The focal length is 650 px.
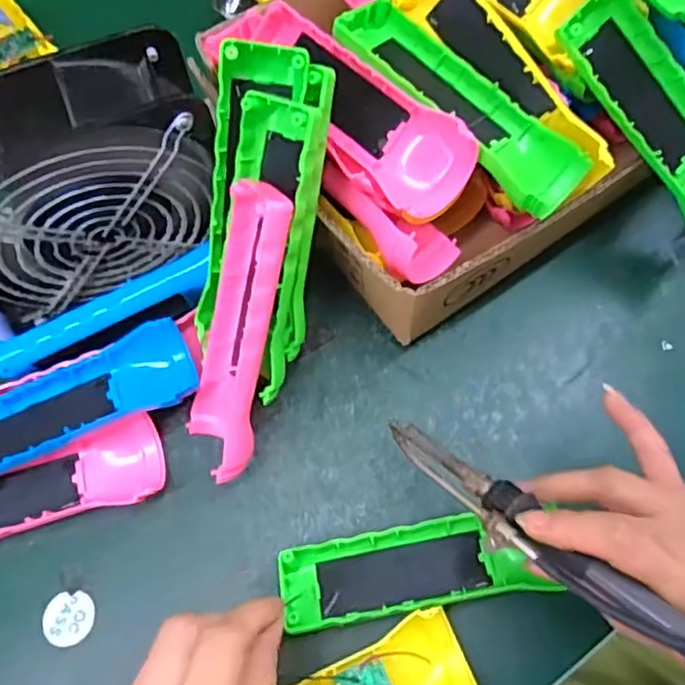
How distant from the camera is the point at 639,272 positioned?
42.9cm

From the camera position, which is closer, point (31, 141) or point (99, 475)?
point (31, 141)

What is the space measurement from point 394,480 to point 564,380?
4.85 inches

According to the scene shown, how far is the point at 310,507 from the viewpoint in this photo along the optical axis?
0.38 meters

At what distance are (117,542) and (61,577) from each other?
3.4cm

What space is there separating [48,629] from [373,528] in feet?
0.60

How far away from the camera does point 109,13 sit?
1.890 ft

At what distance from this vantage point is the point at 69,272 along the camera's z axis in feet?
1.21

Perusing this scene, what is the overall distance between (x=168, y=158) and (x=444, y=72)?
16.3 cm

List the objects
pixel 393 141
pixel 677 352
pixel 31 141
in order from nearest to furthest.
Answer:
pixel 31 141 < pixel 393 141 < pixel 677 352

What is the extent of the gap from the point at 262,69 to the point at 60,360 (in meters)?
0.21

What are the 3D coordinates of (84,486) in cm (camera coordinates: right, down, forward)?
(-14.6, 8.2, 37.6)

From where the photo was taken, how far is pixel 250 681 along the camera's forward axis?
0.868 ft

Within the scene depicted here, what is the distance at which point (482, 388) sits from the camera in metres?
0.40

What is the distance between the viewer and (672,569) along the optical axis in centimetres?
26.7

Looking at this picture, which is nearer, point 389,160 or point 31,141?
point 31,141

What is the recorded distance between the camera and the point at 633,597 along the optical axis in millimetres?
266

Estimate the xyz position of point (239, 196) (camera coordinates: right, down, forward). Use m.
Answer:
(-0.051, -0.073, 0.325)

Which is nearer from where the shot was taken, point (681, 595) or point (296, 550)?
point (681, 595)

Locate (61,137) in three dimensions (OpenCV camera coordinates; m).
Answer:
(-0.125, -0.092, 0.293)

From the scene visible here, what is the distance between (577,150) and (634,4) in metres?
0.08

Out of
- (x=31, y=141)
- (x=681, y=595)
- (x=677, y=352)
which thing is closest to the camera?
(x=681, y=595)

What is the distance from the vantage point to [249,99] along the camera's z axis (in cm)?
30.8
